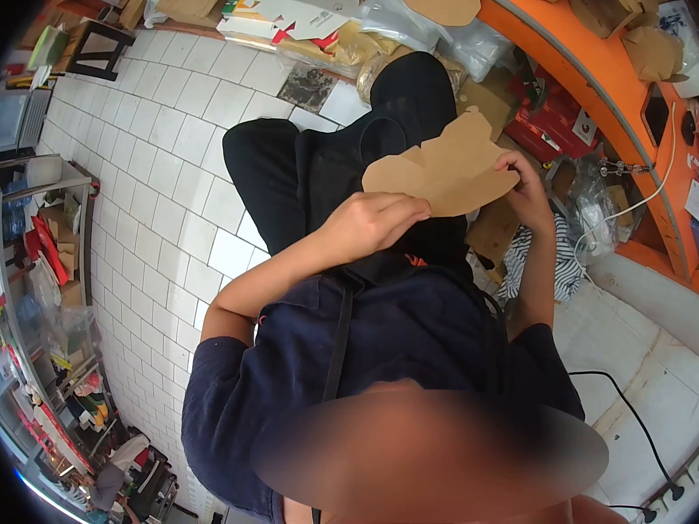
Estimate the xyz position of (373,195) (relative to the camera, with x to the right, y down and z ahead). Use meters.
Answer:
(0.024, -0.067, 0.264)

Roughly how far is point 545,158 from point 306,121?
87.9cm

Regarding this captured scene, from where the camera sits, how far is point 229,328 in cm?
31.6

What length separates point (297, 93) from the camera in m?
0.94

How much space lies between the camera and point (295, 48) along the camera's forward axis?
649 mm

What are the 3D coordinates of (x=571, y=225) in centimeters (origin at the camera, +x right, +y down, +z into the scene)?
(70.1, -11.5, 63.2)

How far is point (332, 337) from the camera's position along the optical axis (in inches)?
9.22

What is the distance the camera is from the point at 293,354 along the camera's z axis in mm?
231

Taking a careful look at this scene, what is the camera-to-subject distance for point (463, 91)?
643mm

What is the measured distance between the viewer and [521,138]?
2.115 ft

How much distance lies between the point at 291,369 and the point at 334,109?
3.314 feet

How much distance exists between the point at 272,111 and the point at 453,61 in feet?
2.35

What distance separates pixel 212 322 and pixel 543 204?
474 millimetres

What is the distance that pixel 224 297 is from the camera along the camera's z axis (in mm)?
357

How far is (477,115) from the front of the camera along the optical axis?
0.33 metres

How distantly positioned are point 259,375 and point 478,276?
3.701 ft

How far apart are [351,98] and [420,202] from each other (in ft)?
2.93

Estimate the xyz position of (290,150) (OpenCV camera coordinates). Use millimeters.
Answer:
(-135, -247, 554)
